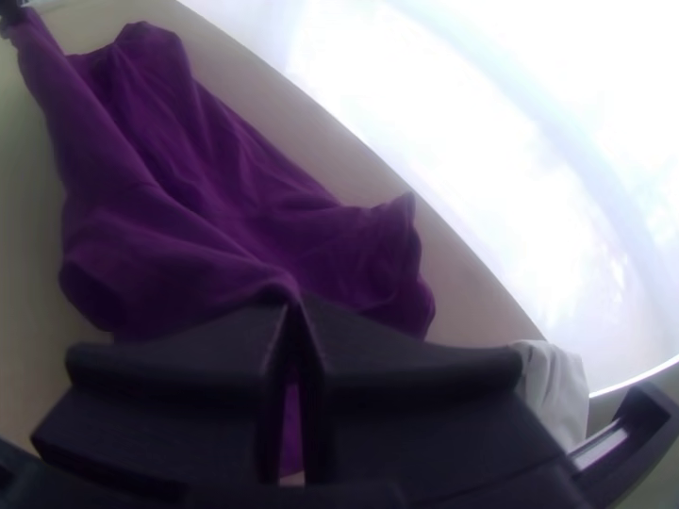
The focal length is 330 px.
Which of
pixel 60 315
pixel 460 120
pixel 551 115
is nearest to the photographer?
pixel 60 315

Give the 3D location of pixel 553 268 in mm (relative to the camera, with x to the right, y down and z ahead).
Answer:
(451, 42, 574)

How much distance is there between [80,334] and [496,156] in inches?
26.22

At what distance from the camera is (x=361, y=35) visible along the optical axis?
554 mm

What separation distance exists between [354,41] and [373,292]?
0.556 meters

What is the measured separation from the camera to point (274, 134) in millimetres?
375

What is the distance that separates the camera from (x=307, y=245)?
0.285 meters

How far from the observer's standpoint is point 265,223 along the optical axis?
0.282 meters

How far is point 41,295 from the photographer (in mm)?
185

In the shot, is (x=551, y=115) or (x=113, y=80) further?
(x=551, y=115)

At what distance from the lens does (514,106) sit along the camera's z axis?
47.0 cm

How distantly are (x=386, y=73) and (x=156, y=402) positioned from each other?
0.682m

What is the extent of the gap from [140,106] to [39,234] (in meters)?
0.175

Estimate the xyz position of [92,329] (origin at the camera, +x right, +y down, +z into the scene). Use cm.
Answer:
(-19.2, 6.7, 19.9)

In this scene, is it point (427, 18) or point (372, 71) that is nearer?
point (427, 18)

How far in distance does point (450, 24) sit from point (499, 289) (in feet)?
1.466

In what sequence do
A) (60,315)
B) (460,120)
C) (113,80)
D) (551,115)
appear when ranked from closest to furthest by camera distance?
(60,315), (113,80), (551,115), (460,120)

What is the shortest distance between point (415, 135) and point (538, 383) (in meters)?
0.522

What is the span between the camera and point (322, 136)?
0.408m

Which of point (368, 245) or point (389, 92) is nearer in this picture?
point (368, 245)

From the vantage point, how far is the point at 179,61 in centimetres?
31.5

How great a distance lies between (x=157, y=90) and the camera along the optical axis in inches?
11.53

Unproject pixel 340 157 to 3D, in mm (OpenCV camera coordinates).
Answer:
(3, -123, 402)
